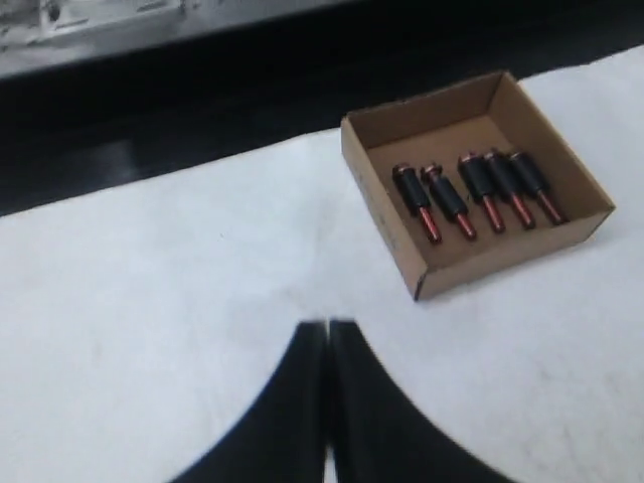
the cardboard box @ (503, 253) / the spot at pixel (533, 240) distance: 1 inch
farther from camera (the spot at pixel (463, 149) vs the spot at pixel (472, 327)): the spot at pixel (463, 149)
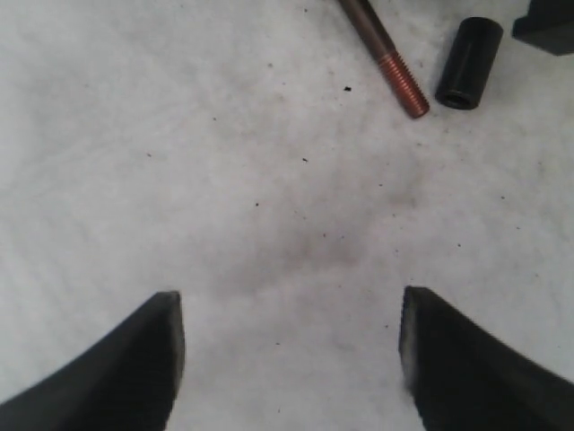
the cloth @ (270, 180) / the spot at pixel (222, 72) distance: 2 inches
